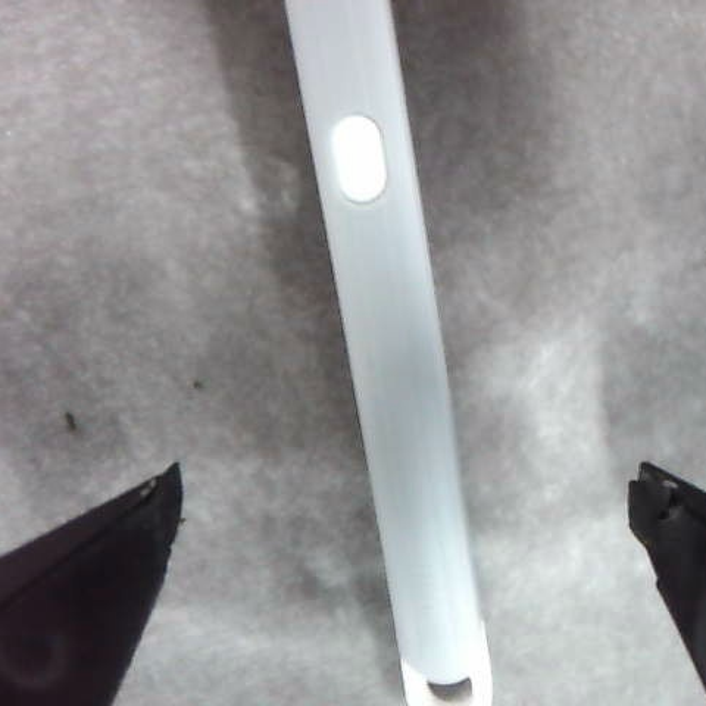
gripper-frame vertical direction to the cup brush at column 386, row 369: up
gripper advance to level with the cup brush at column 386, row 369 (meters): 0.009
